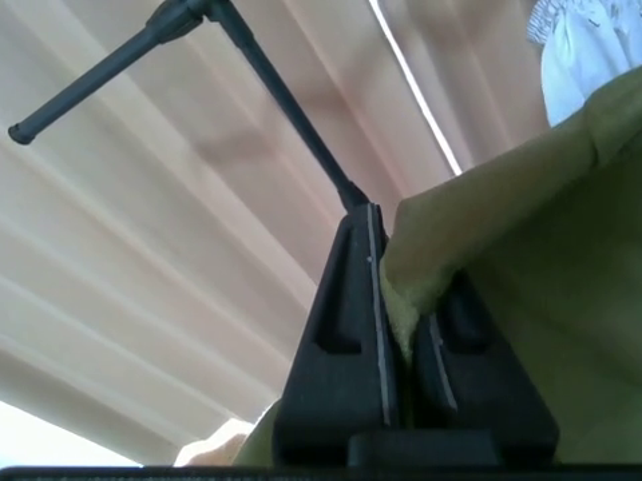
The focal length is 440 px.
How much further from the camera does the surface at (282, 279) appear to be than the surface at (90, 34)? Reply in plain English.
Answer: About 34.2 centimeters.
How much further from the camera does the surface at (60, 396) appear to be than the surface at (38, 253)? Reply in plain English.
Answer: About 34.1 centimeters.
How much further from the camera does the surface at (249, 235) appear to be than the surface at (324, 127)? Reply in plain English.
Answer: About 15.2 centimeters.
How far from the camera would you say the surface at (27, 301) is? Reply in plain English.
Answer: 99.6 centimeters.
